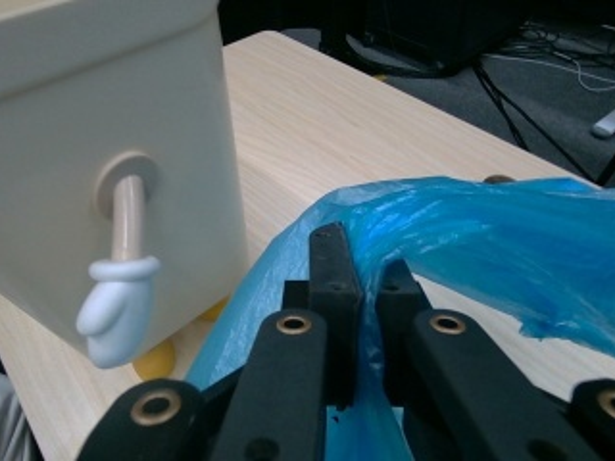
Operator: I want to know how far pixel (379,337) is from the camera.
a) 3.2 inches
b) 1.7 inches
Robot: a
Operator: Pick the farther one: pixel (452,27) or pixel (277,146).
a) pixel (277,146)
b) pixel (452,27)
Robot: b
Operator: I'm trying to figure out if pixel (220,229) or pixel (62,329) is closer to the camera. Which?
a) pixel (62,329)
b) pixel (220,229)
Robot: a
